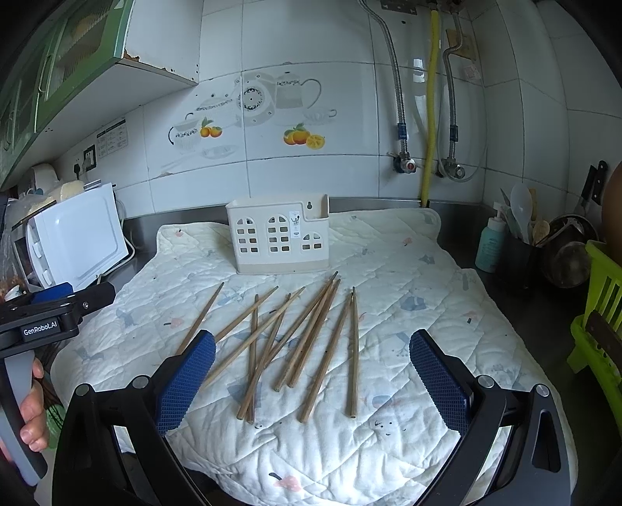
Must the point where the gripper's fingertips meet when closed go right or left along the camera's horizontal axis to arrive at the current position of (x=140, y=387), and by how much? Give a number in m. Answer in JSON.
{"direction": "left", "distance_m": 0.059}

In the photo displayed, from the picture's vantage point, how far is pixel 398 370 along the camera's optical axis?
9.79 inches

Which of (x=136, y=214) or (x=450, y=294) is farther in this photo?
(x=136, y=214)

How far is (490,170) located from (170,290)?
2.782ft

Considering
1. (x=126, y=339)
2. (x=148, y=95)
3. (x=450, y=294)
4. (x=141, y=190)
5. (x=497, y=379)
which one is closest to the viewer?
(x=497, y=379)

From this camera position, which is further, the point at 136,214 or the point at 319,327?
the point at 136,214

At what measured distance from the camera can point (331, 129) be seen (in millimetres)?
510

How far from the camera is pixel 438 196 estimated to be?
1.826 ft

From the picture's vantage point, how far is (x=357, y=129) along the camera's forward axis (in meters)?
0.51

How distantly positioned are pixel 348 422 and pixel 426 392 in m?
0.09

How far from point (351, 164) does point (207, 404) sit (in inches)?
22.19

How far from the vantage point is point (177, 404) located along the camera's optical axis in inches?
2.60

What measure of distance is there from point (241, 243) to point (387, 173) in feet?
1.27

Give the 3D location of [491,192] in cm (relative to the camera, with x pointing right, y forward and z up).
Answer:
(50.1, 50.1, 20.1)

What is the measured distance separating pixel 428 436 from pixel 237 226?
0.44 metres

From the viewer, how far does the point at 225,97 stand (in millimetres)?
475

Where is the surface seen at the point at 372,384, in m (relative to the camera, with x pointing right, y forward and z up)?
(0.068, 0.236, -0.133)

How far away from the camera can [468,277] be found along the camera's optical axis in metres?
0.39

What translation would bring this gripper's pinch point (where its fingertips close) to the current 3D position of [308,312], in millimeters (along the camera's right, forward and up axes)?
(-4, 229, -36)

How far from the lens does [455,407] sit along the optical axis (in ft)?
0.20

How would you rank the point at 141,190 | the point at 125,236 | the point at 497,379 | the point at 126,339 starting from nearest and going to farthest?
the point at 497,379 → the point at 126,339 → the point at 141,190 → the point at 125,236

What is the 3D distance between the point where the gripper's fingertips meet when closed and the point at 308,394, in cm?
14.5

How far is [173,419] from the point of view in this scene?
61 mm

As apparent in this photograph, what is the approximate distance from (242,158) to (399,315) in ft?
1.67

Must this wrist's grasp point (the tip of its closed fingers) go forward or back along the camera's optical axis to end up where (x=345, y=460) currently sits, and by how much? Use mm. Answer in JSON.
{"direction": "forward", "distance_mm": 30}

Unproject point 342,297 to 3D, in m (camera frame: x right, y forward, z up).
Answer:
(0.053, 0.394, -0.055)
